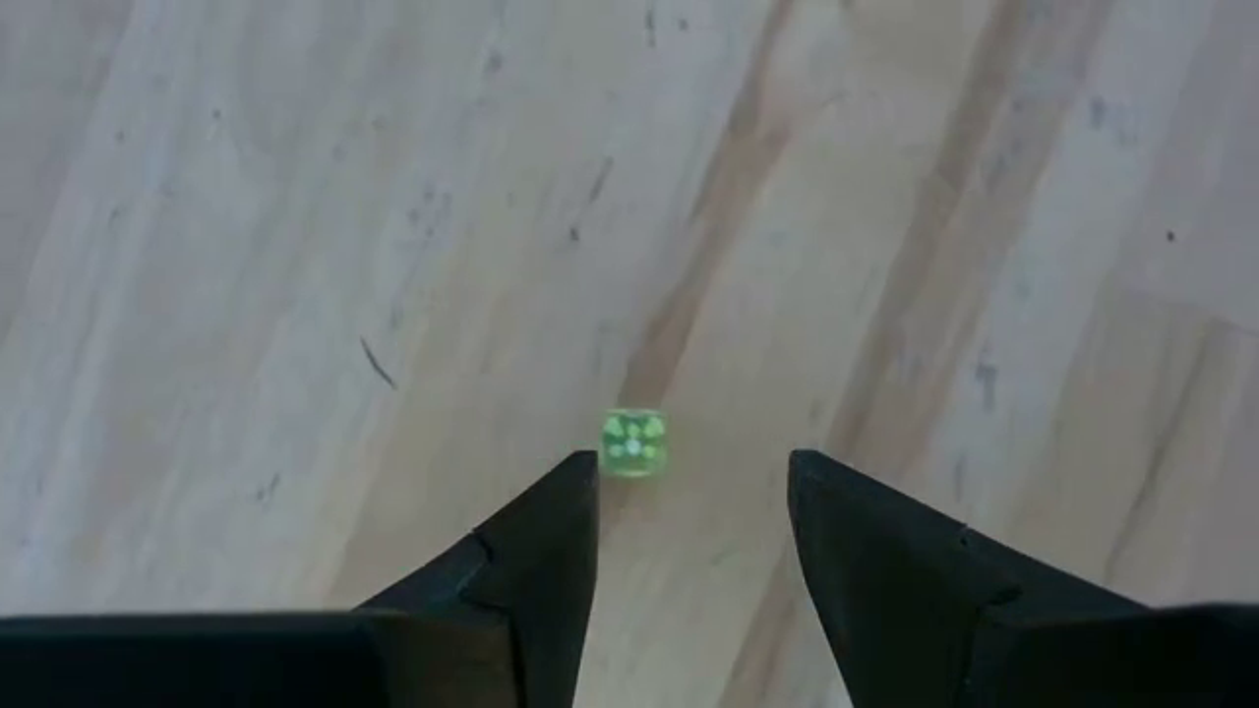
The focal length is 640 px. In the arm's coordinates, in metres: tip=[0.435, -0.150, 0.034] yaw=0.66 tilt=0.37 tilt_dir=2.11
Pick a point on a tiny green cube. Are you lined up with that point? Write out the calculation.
Tiny green cube: at (630, 443)
Spot straight below the gripper: (672, 446)
Gap right in the image ≈ -0.009 m
Gap up in the image ≈ 0.001 m
Image right, in the arm's axes = (cos(yaw), sin(yaw)) = (cos(0.66), sin(0.66)) = (0.790, 0.613)
Image up, in the arm's axes = (-sin(yaw), cos(yaw)) = (-0.613, 0.790)
Move = gap right · image right + gap up · image up = -0.009 · (0.790, 0.613) + 0.001 · (-0.613, 0.790) = (-0.008, -0.005) m
New position = tip + move = (0.435, -0.150) + (-0.008, -0.005) = (0.427, -0.155) m
Distance to move = √((-0.008)² + (-0.005)²) = 0.009 m
Lined up (within 0.02 m)? 0.009 < 0.02, so yes
